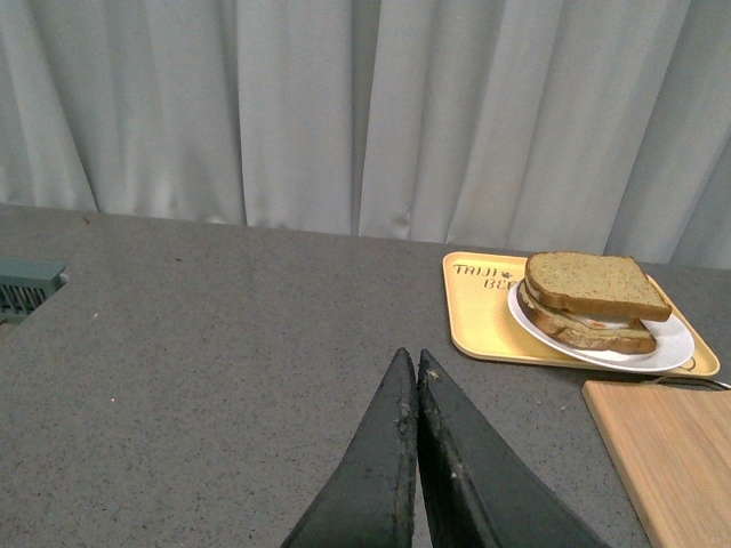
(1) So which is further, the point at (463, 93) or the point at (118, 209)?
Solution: the point at (118, 209)
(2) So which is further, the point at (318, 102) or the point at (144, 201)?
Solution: the point at (144, 201)
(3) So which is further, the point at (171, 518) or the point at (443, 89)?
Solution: the point at (443, 89)
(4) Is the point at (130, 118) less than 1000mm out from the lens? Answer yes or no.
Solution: yes
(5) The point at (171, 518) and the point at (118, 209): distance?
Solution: 601mm
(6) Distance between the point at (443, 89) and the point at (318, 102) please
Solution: 175mm
